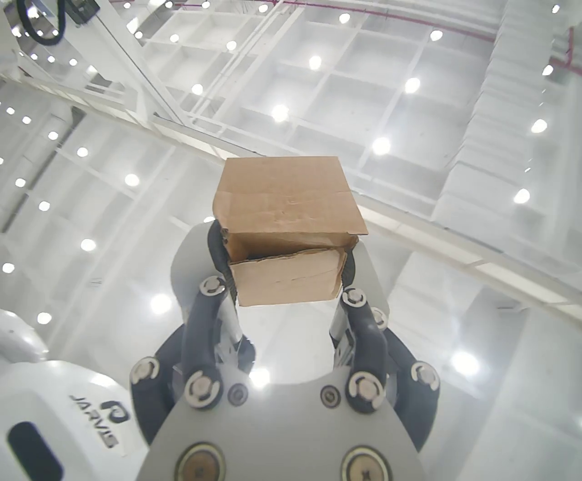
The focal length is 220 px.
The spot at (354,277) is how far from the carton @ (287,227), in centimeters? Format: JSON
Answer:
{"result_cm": 4.0}
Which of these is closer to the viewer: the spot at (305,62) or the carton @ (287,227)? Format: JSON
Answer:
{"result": "carton @ (287,227)"}
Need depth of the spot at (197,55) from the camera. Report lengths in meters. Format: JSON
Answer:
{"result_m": 6.717}
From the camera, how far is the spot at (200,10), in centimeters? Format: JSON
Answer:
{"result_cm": 641.3}
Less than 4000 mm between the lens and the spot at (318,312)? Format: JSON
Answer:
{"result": false}
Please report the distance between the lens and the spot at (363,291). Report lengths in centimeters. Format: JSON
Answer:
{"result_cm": 9.3}
